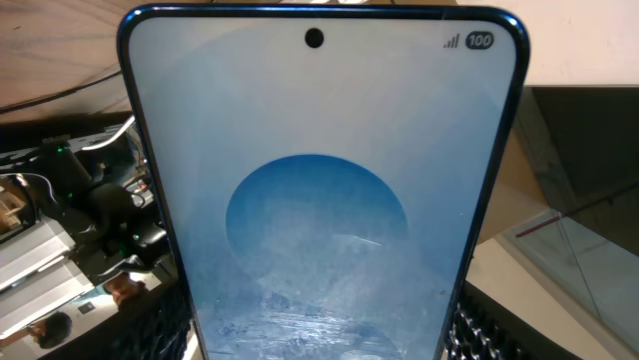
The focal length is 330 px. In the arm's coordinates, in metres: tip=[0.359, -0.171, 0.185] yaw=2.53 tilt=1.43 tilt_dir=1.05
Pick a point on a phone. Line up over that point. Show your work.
Phone: pixel (319, 201)
Going straight down, the gripper lands at: (318, 295)
Error right in the picture ≈ 0.018 m
Error up in the picture ≈ 0.011 m
Picture right, in the arm's axes = (cos(yaw), sin(yaw)) = (cos(2.53), sin(2.53)) = (-0.819, 0.574)
Picture up, in the arm's axes = (-sin(yaw), cos(yaw)) = (-0.574, -0.819)
Move = error right × picture right + error up × picture up = 0.018 × (-0.819, 0.574) + 0.011 × (-0.574, -0.819) = (-0.021, 0.001) m
Goal = tip + move = (0.359, -0.171) + (-0.021, 0.001) = (0.338, -0.170) m
Length of the move = √((-0.021)² + 0.001²) = 0.021 m
Lined up before the move (within 0.02 m)? 0.021 ≥ 0.02, so no
